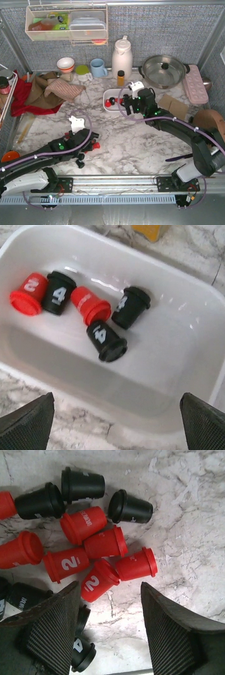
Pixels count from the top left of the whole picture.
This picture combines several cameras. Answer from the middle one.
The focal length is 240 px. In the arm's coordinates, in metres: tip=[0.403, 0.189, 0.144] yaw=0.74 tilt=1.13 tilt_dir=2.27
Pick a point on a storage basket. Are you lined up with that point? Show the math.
Storage basket: pixel (175, 345)
Going straight down, the gripper lands at: (109, 410)
Error right in the picture ≈ 0.080 m
Error up in the picture ≈ 0.084 m
Picture right, in the arm's axes = (cos(yaw), sin(yaw)) = (cos(0.74), sin(0.74)) = (0.738, 0.674)
Picture up, in the arm's axes = (-sin(yaw), cos(yaw)) = (-0.674, 0.738)
Move = error right × picture right + error up × picture up = 0.080 × (0.738, 0.674) + 0.084 × (-0.674, 0.738) = (0.002, 0.116) m
Goal = tip + move = (0.403, 0.189) + (0.002, 0.116) = (0.405, 0.305) m
Distance to move = √(0.002² + 0.116²) = 0.116 m
Lined up (within 0.02 m)? 0.116 ≥ 0.02, so no
